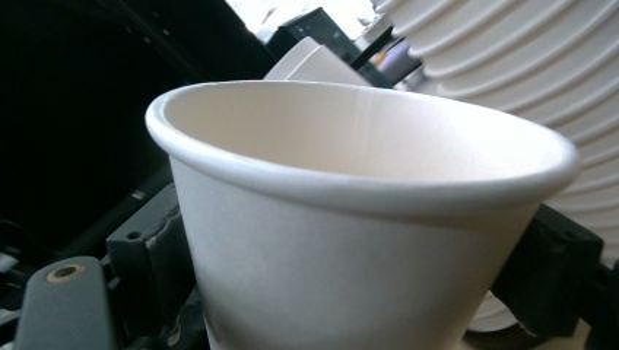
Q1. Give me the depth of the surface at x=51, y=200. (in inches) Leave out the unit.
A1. 39.8

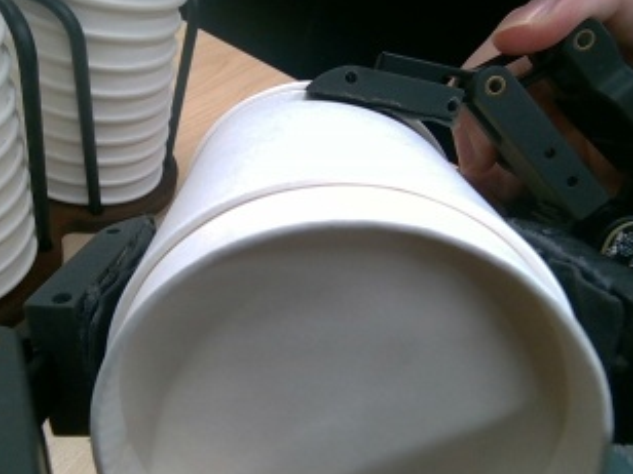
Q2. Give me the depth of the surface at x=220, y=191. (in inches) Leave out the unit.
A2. 2.6

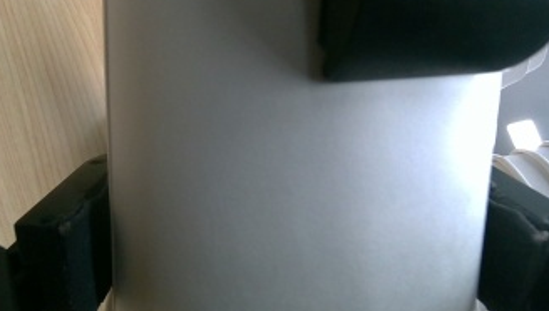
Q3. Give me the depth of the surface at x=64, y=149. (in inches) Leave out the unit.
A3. 7.2

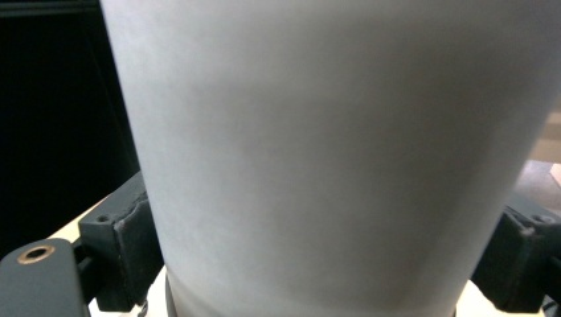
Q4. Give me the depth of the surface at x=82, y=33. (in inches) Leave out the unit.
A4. 44.9

